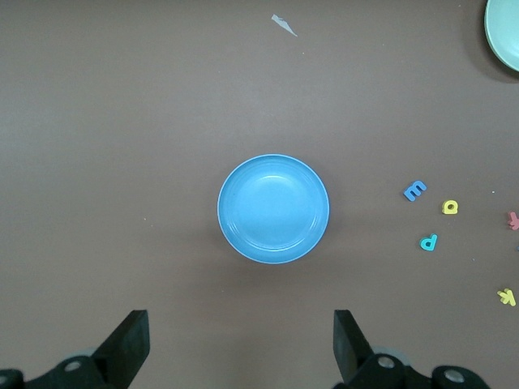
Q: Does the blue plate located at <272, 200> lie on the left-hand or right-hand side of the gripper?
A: right
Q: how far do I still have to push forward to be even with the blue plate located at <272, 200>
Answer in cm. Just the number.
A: 41.0
